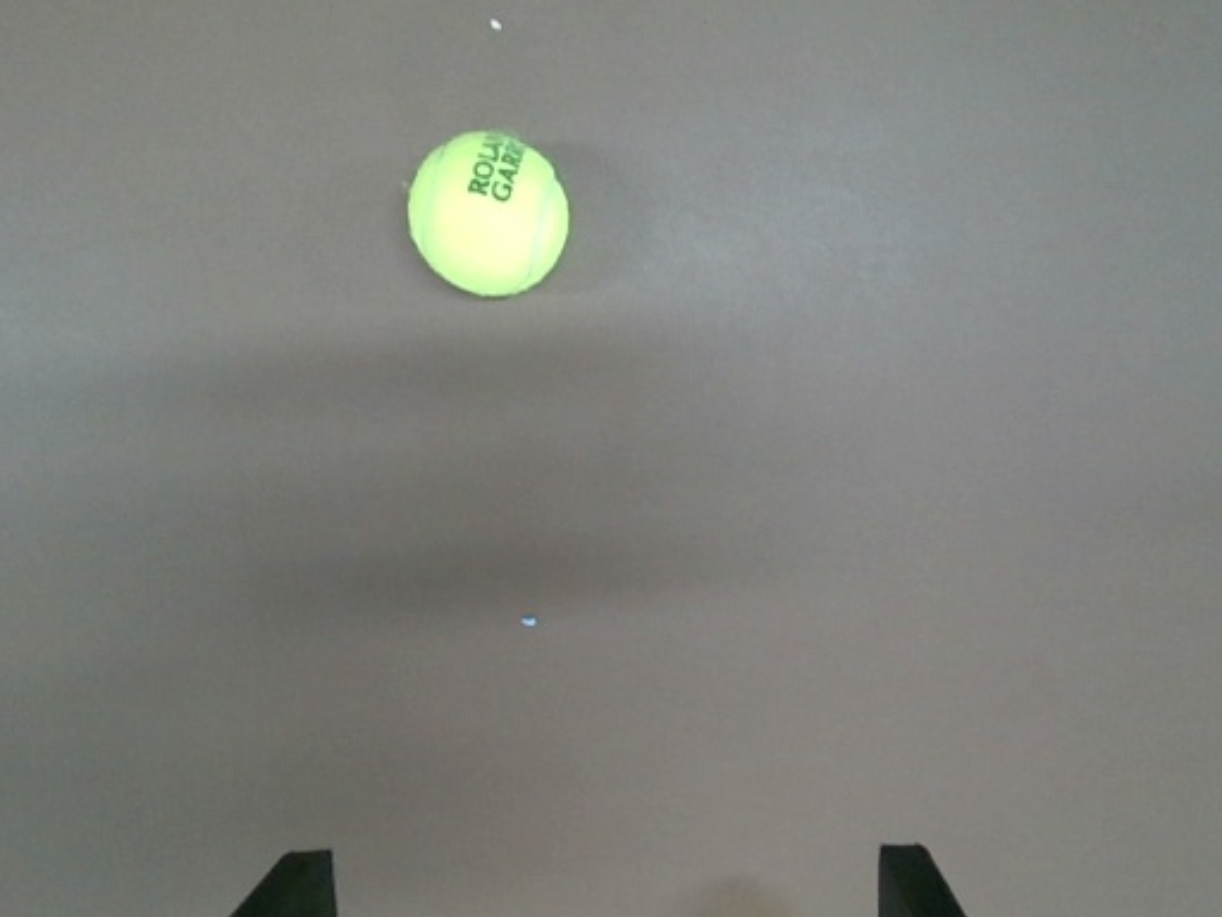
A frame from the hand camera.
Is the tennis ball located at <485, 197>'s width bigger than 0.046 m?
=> yes
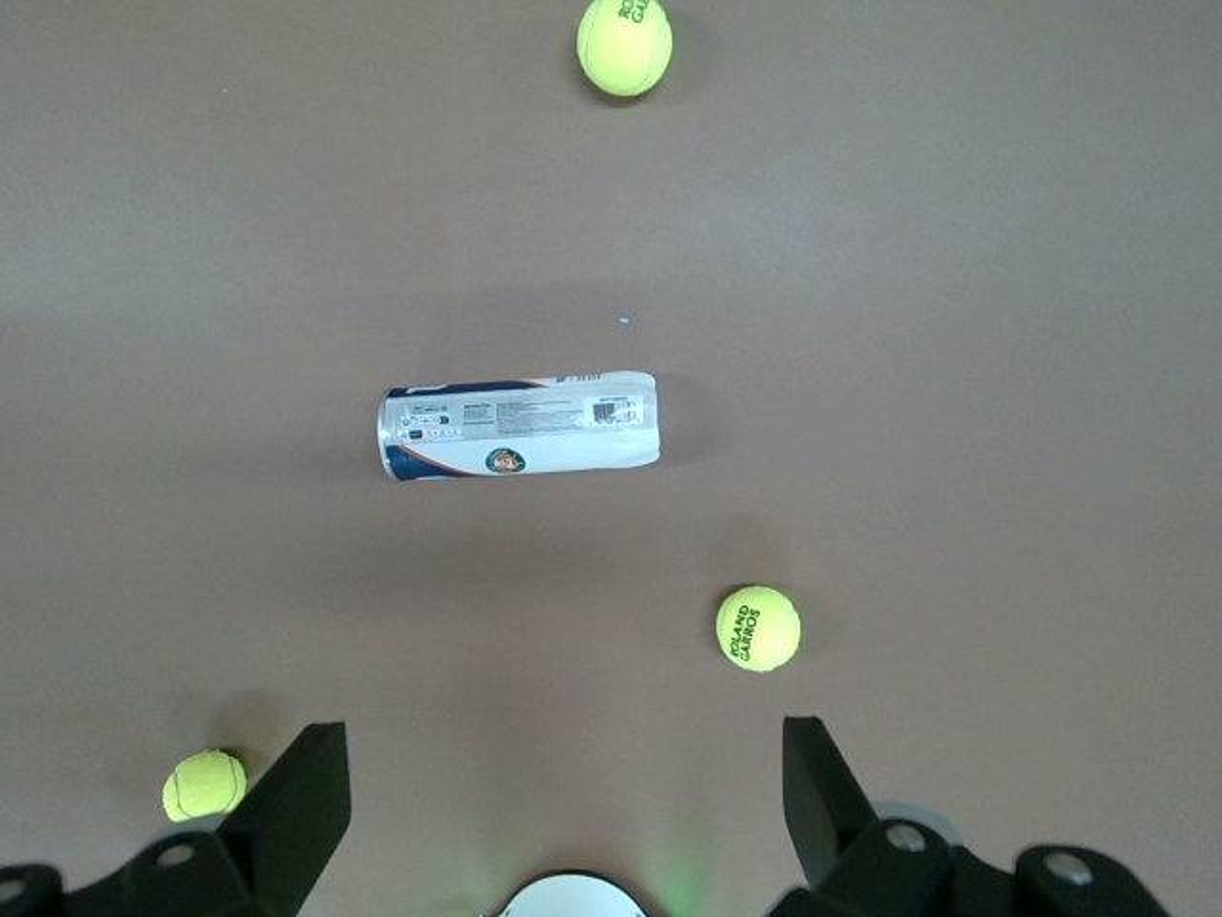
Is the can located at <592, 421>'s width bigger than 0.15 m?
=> no
